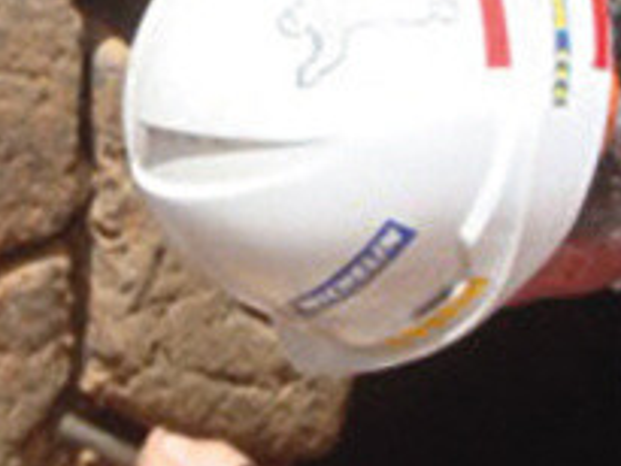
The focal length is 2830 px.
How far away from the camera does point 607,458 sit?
284 centimetres

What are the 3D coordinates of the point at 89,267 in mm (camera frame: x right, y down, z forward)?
(-147, 23, 1877)

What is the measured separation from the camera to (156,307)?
75.3 inches

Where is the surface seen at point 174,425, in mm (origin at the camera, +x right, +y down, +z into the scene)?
(-95, 134, 1962)

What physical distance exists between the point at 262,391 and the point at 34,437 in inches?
7.2

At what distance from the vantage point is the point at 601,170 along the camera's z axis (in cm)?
166

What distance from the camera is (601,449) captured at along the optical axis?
2835 millimetres

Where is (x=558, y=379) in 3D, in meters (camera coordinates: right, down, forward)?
(0.25, 0.15, 2.80)

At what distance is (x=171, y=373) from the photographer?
194 cm

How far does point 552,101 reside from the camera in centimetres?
161

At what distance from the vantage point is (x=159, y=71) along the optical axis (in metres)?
1.66

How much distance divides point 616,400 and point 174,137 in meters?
1.23

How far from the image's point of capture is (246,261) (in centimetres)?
168

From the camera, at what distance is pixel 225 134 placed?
5.35ft
